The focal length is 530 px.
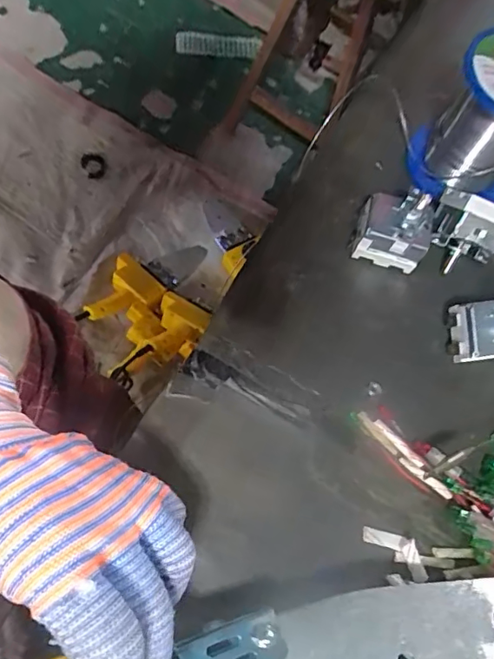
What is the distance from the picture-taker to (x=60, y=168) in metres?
1.316

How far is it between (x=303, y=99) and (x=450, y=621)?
1450 mm

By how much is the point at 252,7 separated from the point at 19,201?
98.7 cm

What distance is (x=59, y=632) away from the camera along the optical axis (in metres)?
0.137

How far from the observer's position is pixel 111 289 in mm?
1119

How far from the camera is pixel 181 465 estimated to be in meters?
0.249

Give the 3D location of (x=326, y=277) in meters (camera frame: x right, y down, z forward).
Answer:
(0.044, -0.026, 0.319)

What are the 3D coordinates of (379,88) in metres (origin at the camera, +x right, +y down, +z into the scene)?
(0.086, -0.154, 0.403)

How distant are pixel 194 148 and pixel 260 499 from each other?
129.2 centimetres

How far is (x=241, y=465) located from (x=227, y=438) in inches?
0.63

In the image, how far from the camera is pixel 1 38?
4.849 ft

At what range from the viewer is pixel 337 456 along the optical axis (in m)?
0.261

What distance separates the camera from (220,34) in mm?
1666

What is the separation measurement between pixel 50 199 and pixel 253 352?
1.118 metres

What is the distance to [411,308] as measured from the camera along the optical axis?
31.9 cm

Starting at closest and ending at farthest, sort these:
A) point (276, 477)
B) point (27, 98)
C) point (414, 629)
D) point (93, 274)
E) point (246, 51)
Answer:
point (414, 629) < point (276, 477) < point (93, 274) < point (27, 98) < point (246, 51)

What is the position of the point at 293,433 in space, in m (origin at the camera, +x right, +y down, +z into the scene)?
(0.023, 0.054, 0.263)

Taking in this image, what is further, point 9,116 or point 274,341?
point 9,116

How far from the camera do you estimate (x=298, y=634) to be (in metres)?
0.200

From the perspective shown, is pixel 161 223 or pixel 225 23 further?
pixel 225 23

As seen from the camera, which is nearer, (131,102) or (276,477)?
(276,477)

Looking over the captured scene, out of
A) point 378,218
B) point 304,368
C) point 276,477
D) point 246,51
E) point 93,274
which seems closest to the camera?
point 276,477

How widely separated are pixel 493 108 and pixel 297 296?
13.6cm
